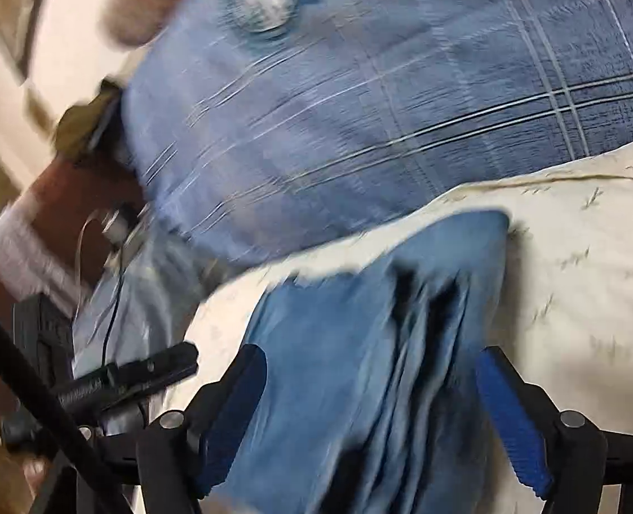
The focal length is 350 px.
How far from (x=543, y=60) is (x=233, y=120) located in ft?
1.306

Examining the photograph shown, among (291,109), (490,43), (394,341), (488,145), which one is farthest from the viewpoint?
(291,109)

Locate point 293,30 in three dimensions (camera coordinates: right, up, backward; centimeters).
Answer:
(-3.6, 26.2, -34.2)

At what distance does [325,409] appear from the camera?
0.592 ft

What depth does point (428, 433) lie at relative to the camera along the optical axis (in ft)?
0.459

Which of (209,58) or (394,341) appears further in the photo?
(209,58)

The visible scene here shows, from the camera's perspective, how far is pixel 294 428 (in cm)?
18.9

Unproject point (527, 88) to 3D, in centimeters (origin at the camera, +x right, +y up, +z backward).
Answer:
(18.1, 15.1, -23.8)

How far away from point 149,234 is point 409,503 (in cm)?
71.8

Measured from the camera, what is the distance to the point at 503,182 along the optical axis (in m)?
0.281

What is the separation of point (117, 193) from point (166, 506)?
1014mm

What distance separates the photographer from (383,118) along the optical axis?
33.9cm

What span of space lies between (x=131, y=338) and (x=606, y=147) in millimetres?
705

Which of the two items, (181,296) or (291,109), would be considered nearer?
(291,109)

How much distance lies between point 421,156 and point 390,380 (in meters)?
0.250

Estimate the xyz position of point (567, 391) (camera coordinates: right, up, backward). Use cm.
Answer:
(13.3, -7.5, -14.1)

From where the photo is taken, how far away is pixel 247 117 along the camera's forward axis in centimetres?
44.4

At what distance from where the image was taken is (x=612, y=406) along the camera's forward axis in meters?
0.117

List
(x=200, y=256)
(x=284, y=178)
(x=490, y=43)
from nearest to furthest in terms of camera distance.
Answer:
(x=490, y=43)
(x=284, y=178)
(x=200, y=256)

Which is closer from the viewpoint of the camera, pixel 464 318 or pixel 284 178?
pixel 464 318

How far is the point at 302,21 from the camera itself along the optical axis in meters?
0.330

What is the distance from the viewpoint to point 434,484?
126 millimetres

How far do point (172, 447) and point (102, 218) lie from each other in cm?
83.7
